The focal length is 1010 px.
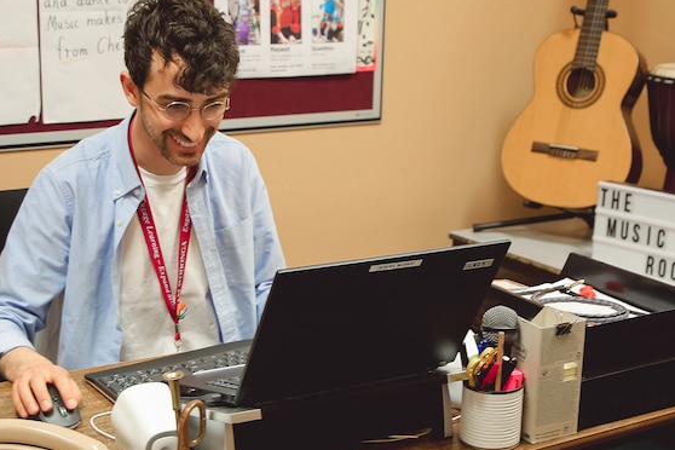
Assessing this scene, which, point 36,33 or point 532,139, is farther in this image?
point 532,139

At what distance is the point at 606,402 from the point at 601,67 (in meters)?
1.79

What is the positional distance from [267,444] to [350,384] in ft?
0.51

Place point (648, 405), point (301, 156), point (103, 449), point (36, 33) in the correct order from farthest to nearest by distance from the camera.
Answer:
1. point (301, 156)
2. point (36, 33)
3. point (648, 405)
4. point (103, 449)

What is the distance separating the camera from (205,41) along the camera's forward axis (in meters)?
1.78

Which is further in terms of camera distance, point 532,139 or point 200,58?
point 532,139

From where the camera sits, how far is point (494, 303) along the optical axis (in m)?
1.80

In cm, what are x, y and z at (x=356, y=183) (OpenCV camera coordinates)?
(6, -14, 338)

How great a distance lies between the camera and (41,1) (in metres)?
2.65

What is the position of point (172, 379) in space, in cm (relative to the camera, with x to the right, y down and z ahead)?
(-22, 21, 136)

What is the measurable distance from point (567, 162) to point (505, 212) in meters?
0.54

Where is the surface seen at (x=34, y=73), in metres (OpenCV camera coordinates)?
(-0.82, -0.41, 2.68)

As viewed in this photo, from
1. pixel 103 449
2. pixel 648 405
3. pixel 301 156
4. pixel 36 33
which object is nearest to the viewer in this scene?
pixel 103 449

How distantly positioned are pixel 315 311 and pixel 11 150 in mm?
1612

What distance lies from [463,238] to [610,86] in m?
0.68

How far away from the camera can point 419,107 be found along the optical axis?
347 cm

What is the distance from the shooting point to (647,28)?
356 cm

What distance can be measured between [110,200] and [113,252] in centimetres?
10

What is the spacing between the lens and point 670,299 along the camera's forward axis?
178 centimetres

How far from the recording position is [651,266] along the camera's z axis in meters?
2.91

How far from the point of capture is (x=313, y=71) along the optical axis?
317 centimetres

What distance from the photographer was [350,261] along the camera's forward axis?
1381 mm

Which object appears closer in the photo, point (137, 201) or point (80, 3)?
point (137, 201)
